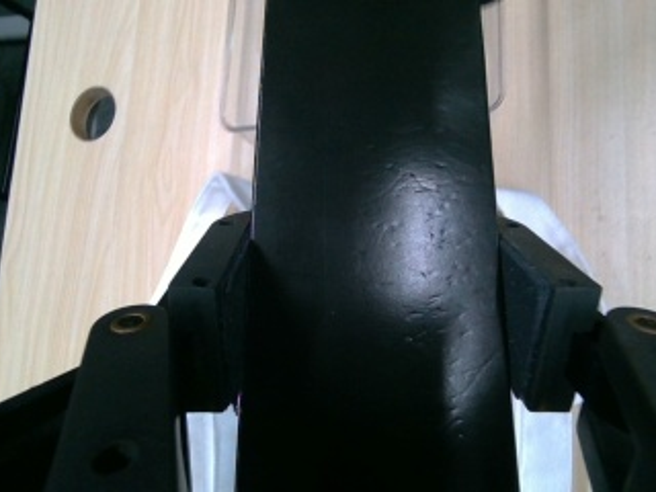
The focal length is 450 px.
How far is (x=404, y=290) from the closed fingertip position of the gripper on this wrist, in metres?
0.02

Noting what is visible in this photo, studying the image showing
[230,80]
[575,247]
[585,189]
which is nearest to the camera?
[575,247]

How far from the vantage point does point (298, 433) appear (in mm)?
85

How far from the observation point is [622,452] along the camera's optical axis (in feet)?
0.21

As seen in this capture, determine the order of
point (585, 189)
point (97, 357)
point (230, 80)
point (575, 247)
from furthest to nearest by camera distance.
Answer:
point (230, 80) → point (585, 189) → point (575, 247) → point (97, 357)

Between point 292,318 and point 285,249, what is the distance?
0.57 inches

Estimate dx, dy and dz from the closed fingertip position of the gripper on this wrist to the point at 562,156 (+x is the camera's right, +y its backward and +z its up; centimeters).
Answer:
(13.5, -16.3, 5.8)

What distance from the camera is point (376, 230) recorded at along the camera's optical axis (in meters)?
0.09

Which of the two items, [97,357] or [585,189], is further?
[585,189]

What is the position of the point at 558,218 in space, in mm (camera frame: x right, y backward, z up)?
(142, -271, 17)

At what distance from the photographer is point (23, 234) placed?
0.40m

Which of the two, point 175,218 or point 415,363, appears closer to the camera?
point 415,363

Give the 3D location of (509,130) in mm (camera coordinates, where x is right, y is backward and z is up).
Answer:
(118, -286, 75)

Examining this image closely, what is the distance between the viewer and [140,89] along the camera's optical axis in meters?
0.38

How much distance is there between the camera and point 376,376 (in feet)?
0.28

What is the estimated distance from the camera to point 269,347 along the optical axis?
3.49 inches

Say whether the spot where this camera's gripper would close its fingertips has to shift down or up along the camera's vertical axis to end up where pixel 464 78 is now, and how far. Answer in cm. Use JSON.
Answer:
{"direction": "up", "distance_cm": 3.9}

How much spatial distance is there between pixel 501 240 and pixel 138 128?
35.6 cm

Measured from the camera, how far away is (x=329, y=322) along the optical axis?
8.9cm

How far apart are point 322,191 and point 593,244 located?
9.20 inches

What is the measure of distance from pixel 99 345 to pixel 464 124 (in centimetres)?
8.1

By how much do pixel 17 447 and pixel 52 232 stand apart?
0.38 metres

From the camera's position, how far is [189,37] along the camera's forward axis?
1.212ft

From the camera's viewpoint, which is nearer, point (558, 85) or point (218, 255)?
point (218, 255)

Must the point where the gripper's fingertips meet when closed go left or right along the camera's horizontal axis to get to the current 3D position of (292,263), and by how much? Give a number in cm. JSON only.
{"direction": "left", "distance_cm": 1.9}

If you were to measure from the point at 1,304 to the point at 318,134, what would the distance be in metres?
0.42

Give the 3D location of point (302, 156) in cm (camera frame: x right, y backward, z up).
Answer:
(-0.5, -9.5, 1.9)
